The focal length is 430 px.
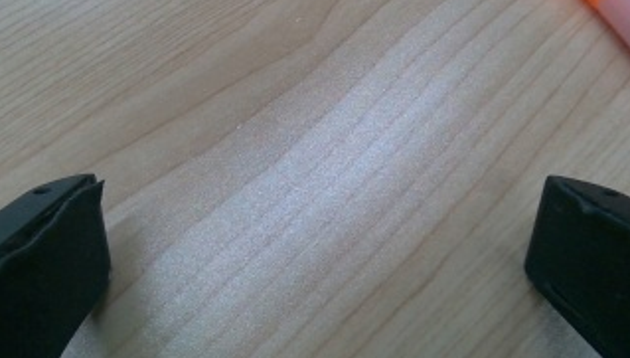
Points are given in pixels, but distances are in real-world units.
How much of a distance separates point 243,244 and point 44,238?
0.04 metres

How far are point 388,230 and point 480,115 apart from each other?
4.2 cm

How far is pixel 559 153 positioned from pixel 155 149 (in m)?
0.10

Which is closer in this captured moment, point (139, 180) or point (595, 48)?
point (139, 180)

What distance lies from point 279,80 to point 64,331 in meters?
0.08

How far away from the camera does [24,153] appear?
10.4 cm

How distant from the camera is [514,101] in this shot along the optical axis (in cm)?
11.9

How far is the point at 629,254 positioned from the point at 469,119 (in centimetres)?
6.0

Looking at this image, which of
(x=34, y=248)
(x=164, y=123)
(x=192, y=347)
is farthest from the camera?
(x=164, y=123)

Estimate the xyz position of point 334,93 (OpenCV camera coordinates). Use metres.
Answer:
(0.005, -0.023, 0.117)

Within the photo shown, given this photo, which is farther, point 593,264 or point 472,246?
point 472,246

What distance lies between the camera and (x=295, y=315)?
0.303ft

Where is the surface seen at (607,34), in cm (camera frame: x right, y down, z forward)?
(8.5, -4.2, 13.1)

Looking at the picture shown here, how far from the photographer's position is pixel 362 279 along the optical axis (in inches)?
3.80

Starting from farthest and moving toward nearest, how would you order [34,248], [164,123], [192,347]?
[164,123], [192,347], [34,248]

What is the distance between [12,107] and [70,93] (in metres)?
0.01

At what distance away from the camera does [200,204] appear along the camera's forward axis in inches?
3.99

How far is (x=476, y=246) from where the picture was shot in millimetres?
101

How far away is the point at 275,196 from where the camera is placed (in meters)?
0.10

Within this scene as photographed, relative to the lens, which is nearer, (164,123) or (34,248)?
(34,248)

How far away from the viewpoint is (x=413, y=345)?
91 millimetres

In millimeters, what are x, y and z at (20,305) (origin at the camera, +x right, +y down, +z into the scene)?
(-42, 18, 58)

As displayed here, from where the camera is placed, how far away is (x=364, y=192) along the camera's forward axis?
105mm
